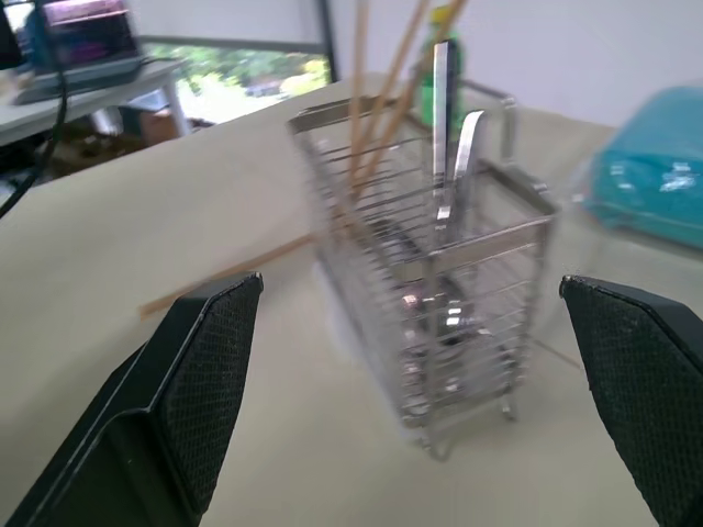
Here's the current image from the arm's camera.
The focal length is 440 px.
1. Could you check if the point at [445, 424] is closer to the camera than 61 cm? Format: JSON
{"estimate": true}
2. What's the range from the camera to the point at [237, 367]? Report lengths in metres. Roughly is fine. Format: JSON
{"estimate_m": 0.09}
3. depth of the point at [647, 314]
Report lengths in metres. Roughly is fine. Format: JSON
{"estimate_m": 0.07}
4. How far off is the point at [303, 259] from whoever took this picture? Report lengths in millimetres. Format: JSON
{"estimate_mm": 428}
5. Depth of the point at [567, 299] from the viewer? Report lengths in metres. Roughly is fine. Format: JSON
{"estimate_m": 0.10}
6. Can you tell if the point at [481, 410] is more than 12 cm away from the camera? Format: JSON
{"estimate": true}
